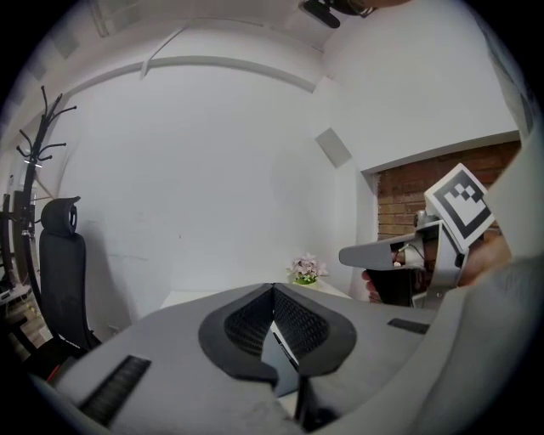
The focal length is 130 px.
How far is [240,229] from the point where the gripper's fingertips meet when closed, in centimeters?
52.0

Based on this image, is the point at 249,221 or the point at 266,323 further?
the point at 249,221

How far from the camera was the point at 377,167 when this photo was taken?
614mm

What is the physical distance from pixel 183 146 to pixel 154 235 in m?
0.46

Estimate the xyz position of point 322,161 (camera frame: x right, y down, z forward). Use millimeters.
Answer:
(335, -381, 798)

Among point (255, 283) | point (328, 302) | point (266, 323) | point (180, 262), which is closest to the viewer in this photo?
point (328, 302)

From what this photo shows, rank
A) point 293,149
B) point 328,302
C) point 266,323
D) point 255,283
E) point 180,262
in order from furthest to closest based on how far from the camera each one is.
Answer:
point 293,149 > point 255,283 > point 180,262 > point 266,323 > point 328,302

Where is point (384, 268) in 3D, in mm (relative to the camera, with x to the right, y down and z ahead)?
(119, 56, 106)

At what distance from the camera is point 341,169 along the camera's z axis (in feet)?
2.58

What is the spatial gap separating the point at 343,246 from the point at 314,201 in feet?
1.11

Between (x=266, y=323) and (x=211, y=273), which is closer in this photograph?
(x=266, y=323)

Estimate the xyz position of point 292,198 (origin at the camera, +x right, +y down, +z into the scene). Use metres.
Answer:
(0.110, -0.104, 0.706)

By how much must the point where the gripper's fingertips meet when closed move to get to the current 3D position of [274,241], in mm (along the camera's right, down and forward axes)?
(1, 76, 549)

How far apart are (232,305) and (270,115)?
933mm

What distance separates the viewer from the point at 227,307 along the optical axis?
2.41 inches

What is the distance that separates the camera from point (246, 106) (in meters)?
0.63

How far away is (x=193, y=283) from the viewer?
511mm

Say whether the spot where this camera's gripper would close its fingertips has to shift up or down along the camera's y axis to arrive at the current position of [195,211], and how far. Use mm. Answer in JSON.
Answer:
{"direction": "up", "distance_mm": 80}

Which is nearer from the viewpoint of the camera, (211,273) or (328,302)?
(328,302)

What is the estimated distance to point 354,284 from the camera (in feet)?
2.12

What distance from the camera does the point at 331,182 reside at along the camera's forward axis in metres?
0.81

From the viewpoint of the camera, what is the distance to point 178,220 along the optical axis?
1.668 feet

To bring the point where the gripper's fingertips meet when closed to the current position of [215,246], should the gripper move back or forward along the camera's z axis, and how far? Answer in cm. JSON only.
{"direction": "forward", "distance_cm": 45.0}

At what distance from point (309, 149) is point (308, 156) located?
0.06 m

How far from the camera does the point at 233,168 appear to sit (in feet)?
1.98

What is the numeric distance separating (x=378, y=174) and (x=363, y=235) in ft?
1.46
